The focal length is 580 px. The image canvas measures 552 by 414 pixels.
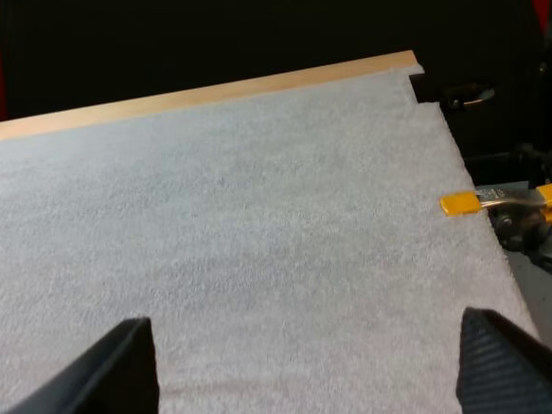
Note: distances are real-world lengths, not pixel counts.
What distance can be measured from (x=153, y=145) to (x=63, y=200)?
0.421 ft

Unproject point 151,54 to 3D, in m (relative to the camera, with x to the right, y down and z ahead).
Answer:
(-0.258, -0.315, 1.198)

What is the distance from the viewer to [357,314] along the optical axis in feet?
1.576

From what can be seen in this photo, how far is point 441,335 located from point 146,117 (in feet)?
1.657

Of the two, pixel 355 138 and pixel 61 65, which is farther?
pixel 61 65

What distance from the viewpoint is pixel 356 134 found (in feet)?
2.188

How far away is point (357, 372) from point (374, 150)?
0.280m

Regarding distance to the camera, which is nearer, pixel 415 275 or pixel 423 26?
pixel 415 275

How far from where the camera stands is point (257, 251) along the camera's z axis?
55.9cm

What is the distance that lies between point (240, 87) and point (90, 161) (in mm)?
222

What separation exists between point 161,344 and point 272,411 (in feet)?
0.404

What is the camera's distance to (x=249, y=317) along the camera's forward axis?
500 millimetres

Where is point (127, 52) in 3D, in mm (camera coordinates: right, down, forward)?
(-308, -320, 1204)

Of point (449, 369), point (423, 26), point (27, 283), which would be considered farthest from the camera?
point (423, 26)

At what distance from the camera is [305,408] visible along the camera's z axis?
425 mm

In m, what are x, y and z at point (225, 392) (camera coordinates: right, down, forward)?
(-0.039, 0.145, 0.449)

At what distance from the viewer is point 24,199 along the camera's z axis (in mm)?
709

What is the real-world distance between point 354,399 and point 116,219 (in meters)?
0.345

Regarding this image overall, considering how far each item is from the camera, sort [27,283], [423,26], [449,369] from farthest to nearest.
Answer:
[423,26] → [27,283] → [449,369]

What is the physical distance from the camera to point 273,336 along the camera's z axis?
18.88 inches

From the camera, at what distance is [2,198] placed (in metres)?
0.719

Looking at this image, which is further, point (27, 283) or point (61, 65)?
point (61, 65)

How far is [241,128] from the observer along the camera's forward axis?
28.48 inches
